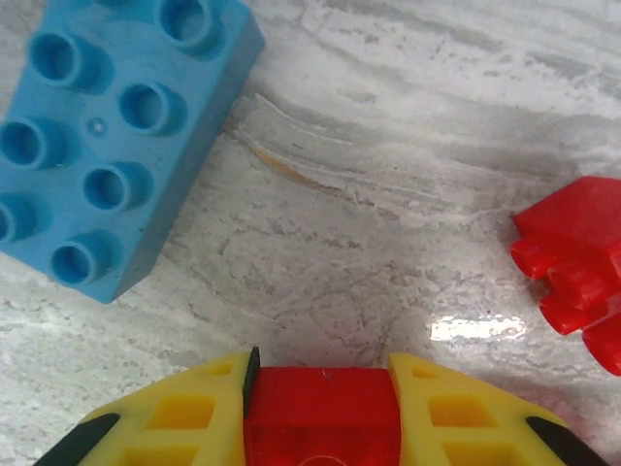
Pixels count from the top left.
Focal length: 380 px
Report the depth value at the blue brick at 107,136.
The depth is 6.9 centimetres.
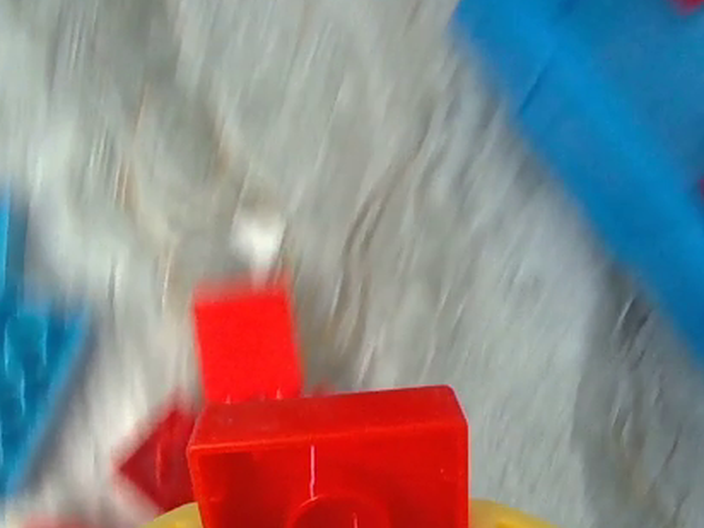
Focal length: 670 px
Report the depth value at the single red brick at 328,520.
The depth is 7.4 centimetres.
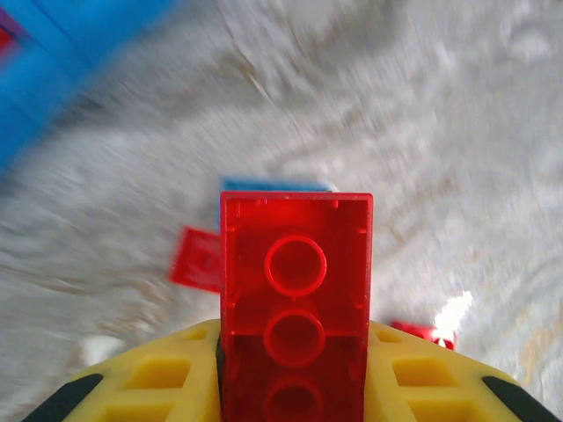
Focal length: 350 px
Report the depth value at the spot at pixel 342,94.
The depth is 24.0 centimetres.
